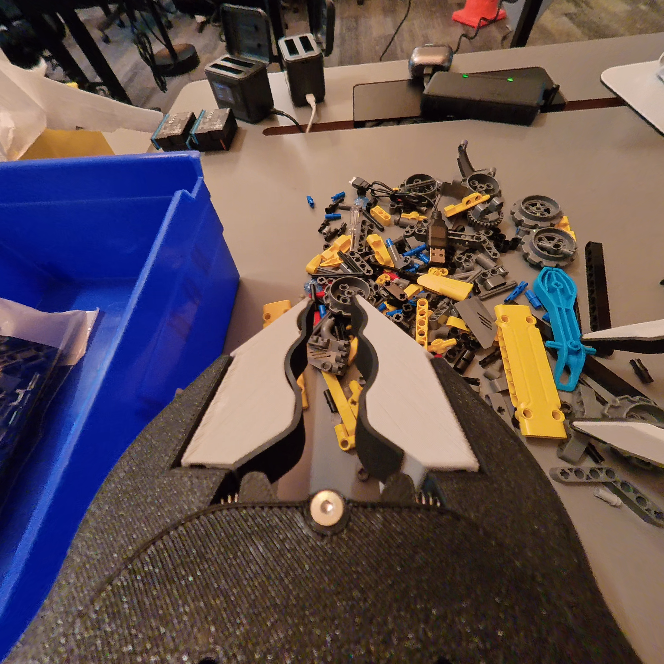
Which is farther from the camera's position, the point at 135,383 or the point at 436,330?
the point at 436,330

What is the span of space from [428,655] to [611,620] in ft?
0.10

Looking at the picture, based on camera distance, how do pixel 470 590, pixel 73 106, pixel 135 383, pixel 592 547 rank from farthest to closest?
pixel 73 106 → pixel 592 547 → pixel 135 383 → pixel 470 590

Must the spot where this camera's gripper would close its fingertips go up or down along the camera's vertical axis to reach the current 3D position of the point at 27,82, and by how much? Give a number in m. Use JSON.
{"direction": "up", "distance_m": 0.235}

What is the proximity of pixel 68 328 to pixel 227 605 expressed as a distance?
0.906ft

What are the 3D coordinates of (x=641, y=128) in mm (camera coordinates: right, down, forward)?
(331, -217, 298)

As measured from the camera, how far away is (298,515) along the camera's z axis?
5.1 centimetres

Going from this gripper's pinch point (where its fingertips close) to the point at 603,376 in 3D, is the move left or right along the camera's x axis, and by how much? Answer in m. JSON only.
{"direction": "right", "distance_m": 0.174}

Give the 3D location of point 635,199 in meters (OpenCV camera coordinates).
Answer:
(0.276, -0.121, 0.253)

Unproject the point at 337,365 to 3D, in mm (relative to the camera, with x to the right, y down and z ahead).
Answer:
(3, 22, 186)

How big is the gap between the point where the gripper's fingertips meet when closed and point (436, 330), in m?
0.09

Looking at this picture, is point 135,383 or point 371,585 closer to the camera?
point 371,585

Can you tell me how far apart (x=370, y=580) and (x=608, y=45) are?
2.196ft

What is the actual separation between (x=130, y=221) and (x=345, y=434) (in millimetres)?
217

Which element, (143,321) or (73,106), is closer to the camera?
(143,321)

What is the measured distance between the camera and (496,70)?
1.254 feet

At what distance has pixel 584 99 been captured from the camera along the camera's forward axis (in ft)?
1.09

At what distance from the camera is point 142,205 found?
19.4 cm

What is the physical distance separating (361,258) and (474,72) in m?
0.37

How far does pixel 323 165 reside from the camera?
0.32 meters

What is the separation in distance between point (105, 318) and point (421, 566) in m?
0.29

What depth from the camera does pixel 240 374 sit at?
0.290ft

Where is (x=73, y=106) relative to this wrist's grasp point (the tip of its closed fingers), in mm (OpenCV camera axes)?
(-284, -233, 153)

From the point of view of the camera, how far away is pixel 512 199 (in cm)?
26.8

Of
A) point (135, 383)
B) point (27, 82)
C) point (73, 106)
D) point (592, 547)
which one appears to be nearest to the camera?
point (135, 383)

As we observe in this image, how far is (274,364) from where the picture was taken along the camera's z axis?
0.09 m

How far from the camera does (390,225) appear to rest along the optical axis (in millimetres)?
266
